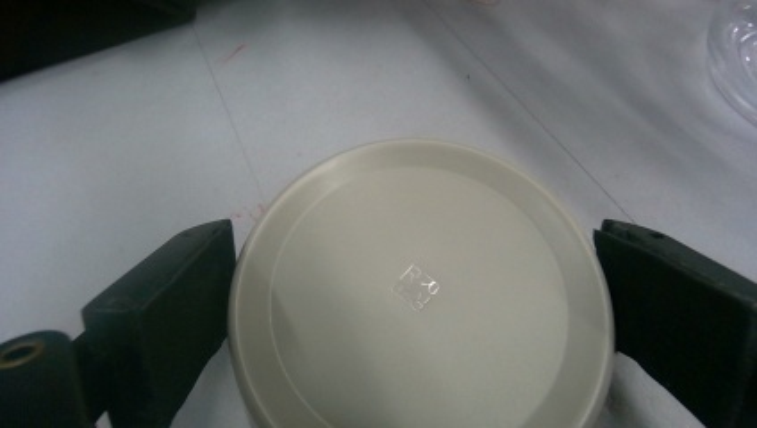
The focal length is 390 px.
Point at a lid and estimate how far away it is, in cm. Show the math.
Location: (420, 295)
Opposite edges: (232, 284), (602, 284)
Apparent size = 602 − 232 = 370 px
True size ≈ 7.0 cm
Distance from the camera = focal length × true size ÷ apparent size = 390 × 7.0 ÷ 370 = 7.4 cm
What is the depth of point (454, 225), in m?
0.090
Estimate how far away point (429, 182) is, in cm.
9.5
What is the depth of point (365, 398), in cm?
7.2
